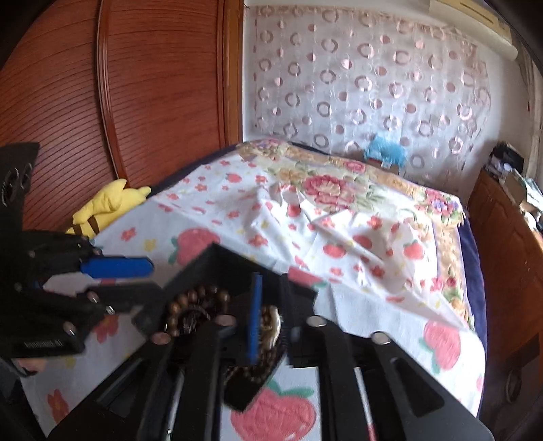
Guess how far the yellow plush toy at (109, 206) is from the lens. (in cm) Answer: 48.0 centimeters
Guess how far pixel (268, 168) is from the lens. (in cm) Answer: 108.6 centimeters
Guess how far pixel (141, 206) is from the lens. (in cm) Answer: 37.6 centimeters
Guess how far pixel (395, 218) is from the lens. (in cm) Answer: 80.8 centimeters
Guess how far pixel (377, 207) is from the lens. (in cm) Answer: 86.9 centimeters
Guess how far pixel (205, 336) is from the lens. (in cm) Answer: 6.9 centimeters
